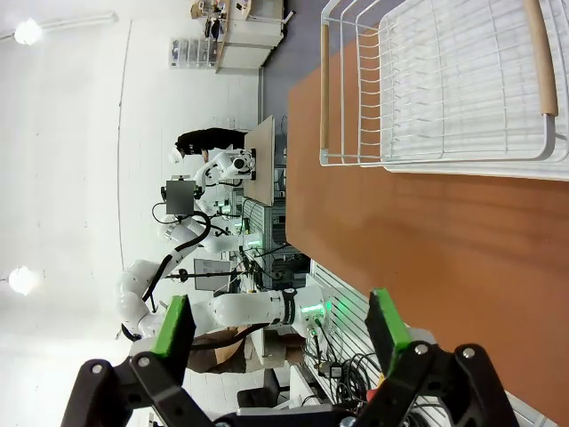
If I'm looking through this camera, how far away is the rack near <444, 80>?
0.421 m

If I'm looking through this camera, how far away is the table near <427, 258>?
0.493 m

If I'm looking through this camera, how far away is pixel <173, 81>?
3.188 m

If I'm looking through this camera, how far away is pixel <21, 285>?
2.720 m

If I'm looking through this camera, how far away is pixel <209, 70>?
3.328 m

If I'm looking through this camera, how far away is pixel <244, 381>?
3.014 m

